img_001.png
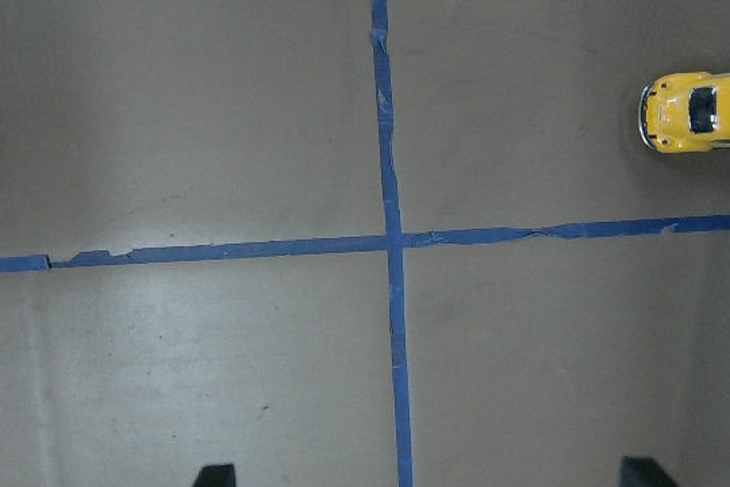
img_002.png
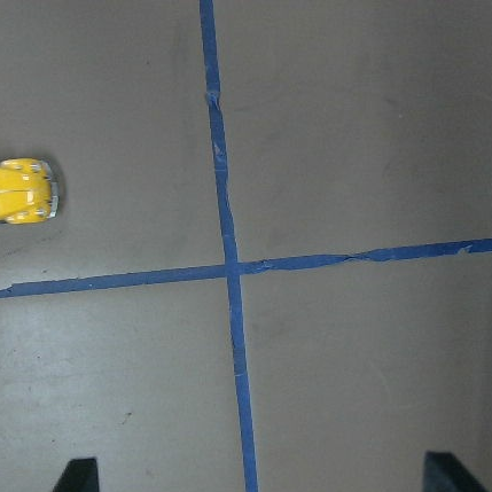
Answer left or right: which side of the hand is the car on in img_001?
Right.
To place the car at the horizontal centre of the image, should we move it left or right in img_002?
Right.
